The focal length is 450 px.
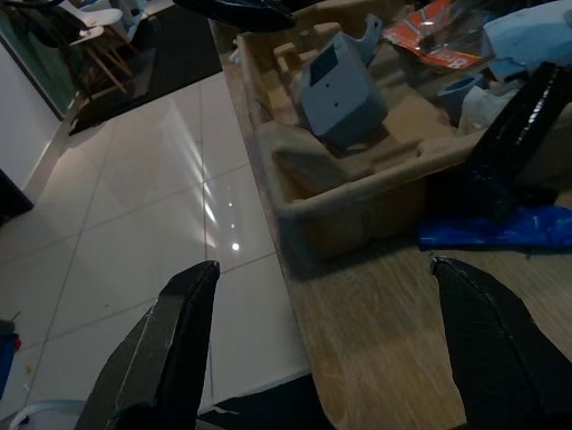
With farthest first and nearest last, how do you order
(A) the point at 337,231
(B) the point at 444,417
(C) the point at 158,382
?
1. (A) the point at 337,231
2. (B) the point at 444,417
3. (C) the point at 158,382

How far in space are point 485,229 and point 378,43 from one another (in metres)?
0.21

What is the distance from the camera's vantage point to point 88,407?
0.07 meters

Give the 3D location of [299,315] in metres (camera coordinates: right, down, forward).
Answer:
(0.007, 0.051, 0.227)

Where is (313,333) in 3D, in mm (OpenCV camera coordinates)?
(13, 57, 215)

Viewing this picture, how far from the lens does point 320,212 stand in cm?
22.0

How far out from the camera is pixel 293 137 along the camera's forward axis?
0.917 ft

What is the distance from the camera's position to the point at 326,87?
305mm

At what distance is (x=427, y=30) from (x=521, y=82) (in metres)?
0.12

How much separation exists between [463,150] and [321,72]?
0.16 metres

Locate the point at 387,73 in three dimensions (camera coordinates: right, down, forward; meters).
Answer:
(0.080, -0.112, 0.350)

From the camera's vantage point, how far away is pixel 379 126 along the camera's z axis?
31.3 cm

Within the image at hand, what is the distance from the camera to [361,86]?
0.28 meters

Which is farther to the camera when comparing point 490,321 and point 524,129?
point 524,129

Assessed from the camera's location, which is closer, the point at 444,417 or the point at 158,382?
the point at 158,382

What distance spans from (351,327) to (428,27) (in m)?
0.25

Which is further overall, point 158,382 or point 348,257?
point 348,257

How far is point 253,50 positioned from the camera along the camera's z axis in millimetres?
468

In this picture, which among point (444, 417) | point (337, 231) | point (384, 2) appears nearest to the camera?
point (444, 417)

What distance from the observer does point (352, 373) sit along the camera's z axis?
0.19m

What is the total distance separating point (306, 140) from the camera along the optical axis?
0.924 ft

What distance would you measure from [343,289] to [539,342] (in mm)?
153
